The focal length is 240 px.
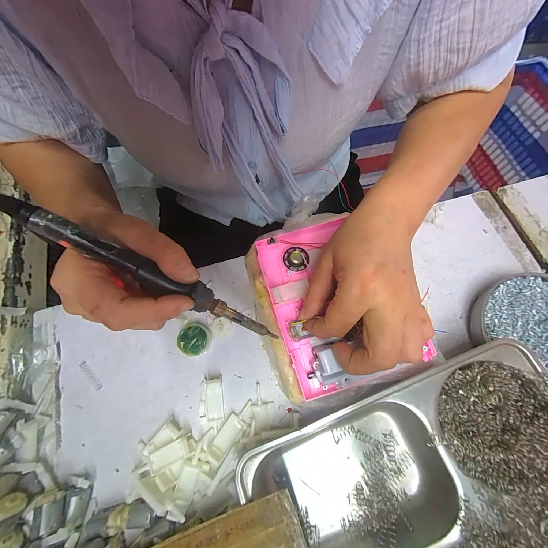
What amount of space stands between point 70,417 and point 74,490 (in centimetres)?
6.4

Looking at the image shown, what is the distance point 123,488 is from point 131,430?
0.156ft

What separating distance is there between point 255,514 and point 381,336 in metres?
0.173

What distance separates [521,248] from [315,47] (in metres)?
0.336

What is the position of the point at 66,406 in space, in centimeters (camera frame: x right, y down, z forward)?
(-21.7, 13.9, 24.8)

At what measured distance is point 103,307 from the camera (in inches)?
5.33

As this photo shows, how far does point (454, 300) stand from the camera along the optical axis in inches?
11.19

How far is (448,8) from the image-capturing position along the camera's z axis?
0.174m

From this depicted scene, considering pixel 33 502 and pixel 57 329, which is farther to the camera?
pixel 57 329

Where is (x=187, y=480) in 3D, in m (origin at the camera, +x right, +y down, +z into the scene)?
(-0.080, 0.191, 0.219)

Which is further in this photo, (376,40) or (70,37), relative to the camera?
(376,40)

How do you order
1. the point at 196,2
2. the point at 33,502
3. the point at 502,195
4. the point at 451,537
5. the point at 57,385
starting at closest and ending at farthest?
1. the point at 196,2
2. the point at 451,537
3. the point at 33,502
4. the point at 57,385
5. the point at 502,195

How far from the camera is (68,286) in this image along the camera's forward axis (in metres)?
0.141

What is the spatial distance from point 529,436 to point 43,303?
1.719ft

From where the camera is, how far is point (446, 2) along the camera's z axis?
17.0cm

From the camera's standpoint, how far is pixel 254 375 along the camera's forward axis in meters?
0.257

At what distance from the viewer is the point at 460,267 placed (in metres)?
0.301

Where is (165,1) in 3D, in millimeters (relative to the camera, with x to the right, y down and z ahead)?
(-65, -163, 142)

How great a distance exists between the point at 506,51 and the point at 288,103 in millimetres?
205

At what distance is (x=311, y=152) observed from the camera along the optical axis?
254 millimetres

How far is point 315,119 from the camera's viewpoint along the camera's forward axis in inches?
8.71

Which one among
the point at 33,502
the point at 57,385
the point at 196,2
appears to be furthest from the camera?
the point at 57,385

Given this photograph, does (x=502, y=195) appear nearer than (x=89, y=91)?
No
